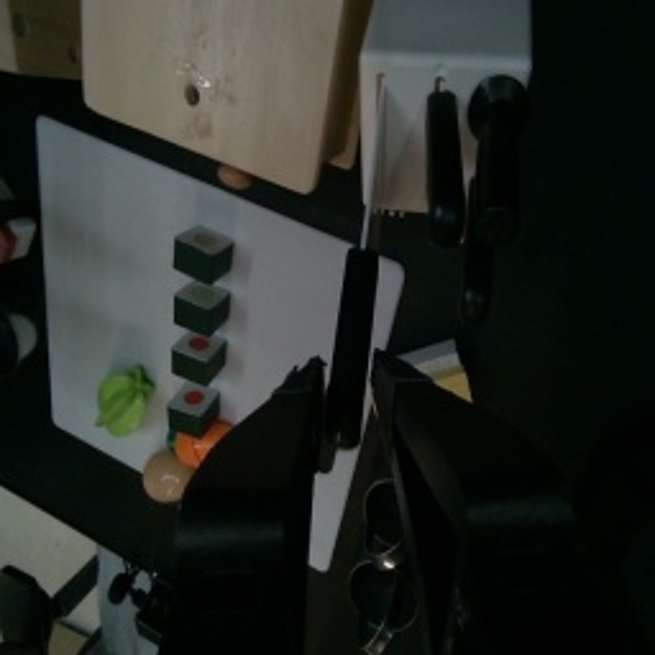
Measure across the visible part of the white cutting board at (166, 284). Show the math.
Real size: about 29.0 cm
Endpoints: (99, 448), (207, 185)
Size in the image = sqrt((207 - 99)^2 + (448 - 185)^2) = 284 px
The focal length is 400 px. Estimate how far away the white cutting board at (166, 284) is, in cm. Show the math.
Depth = focal length * real size / size in the image = 400 * 29.0 / 284 = 40.8 cm
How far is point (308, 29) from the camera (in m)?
0.19
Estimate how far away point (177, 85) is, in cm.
21.6
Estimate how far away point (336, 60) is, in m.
0.20
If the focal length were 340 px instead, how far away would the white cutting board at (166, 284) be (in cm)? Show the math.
Depth = focal length * real size / size in the image = 340 * 29.0 / 284 = 34.7 cm
